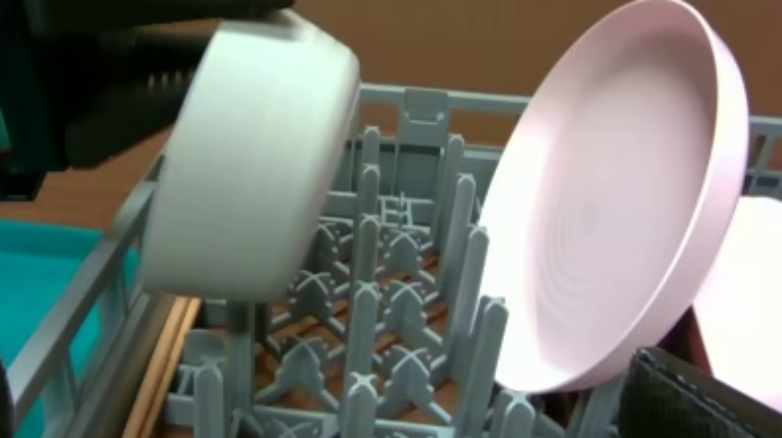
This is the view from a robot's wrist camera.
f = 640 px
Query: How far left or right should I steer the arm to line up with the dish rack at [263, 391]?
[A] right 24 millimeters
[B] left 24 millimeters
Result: [B]
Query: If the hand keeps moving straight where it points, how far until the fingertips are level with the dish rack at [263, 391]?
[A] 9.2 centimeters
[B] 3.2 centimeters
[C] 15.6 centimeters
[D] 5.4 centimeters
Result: [C]
